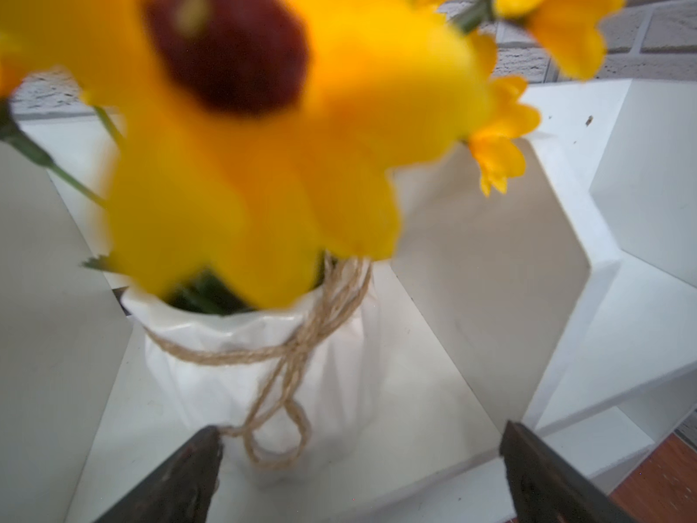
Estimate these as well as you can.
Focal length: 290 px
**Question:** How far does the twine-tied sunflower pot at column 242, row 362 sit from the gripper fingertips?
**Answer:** 4.5cm from the fingertips.

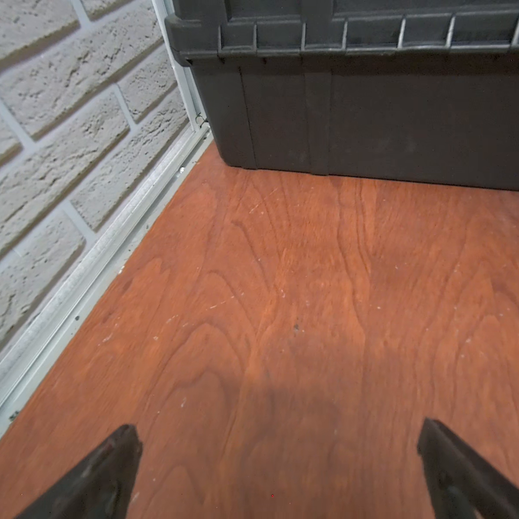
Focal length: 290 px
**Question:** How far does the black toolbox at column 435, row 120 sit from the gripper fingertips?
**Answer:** 20.3cm from the fingertips.

